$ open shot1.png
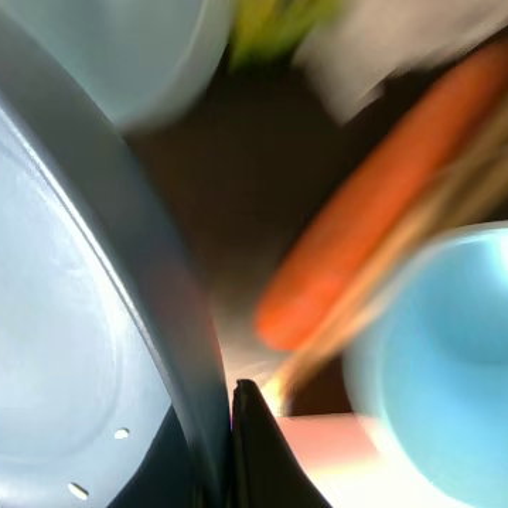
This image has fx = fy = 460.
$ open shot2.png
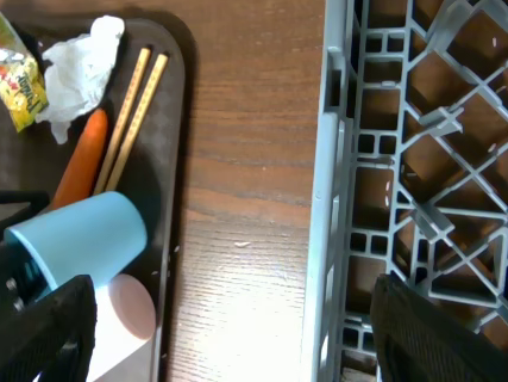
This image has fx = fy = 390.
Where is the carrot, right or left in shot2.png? Left
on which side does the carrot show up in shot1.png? Right
